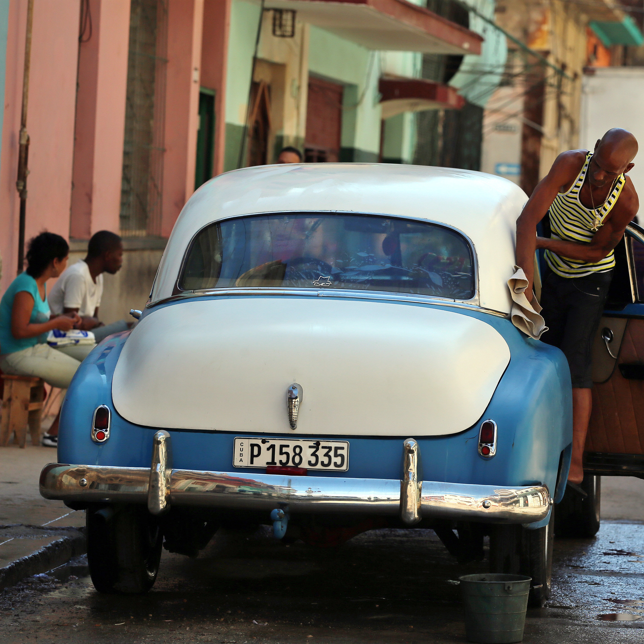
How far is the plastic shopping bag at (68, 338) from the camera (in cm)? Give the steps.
Edge pixels: (46, 338), (95, 338)
Actual size ≈ 33.8 cm
Size in pixels = 95 − 46 = 49 px
Focal length ≈ 2560 px
Distance from the camera = focal length × actual size / size in pixels = 2560 × 33.8 / 49 = 1765.9 cm
